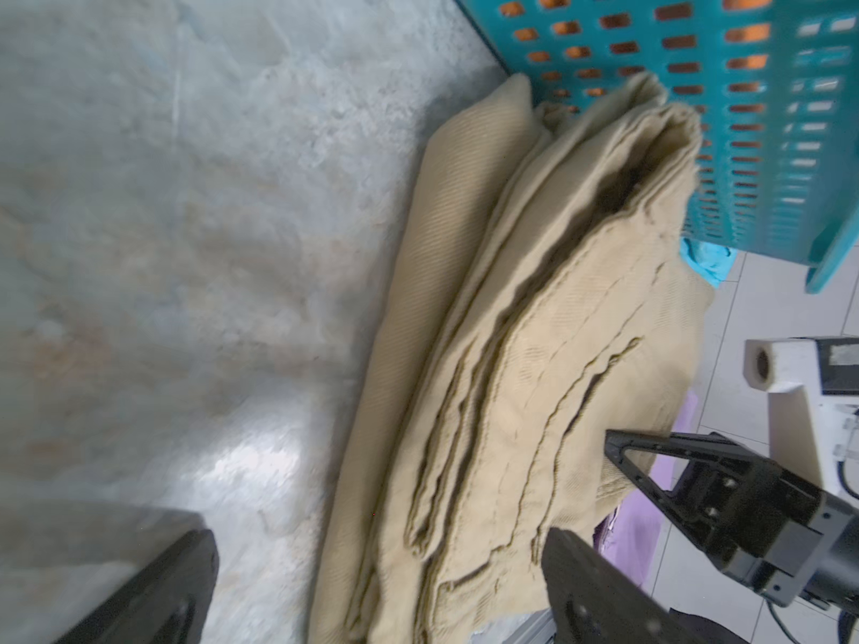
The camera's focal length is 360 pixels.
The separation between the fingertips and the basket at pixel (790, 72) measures 15cm.
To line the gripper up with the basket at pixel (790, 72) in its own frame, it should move 10cm to the right and 10cm up.
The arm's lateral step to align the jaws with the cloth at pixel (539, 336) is 5cm to the right.
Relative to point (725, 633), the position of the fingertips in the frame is higher.
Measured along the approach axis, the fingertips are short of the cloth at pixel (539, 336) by 5cm.
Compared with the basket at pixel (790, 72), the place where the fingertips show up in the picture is lower.
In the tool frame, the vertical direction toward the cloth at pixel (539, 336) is up.
